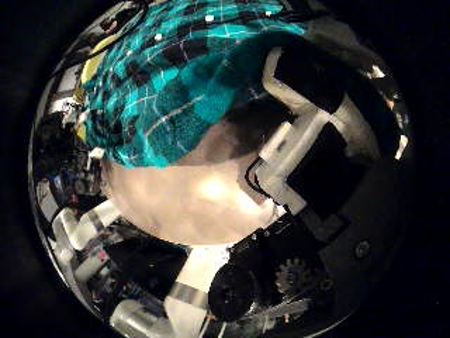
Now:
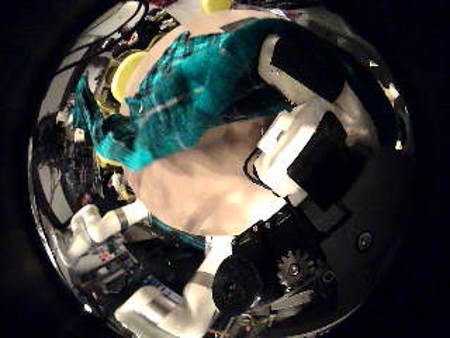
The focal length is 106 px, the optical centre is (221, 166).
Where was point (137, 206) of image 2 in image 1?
[110, 205]
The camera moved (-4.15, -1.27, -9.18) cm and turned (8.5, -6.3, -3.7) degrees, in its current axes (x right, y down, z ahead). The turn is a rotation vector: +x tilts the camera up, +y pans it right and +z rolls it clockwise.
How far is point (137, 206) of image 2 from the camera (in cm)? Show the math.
Match in image 1: (110, 205)
Lens distortion: too large to triangulate
Depth by eye ≈ 41.7 cm
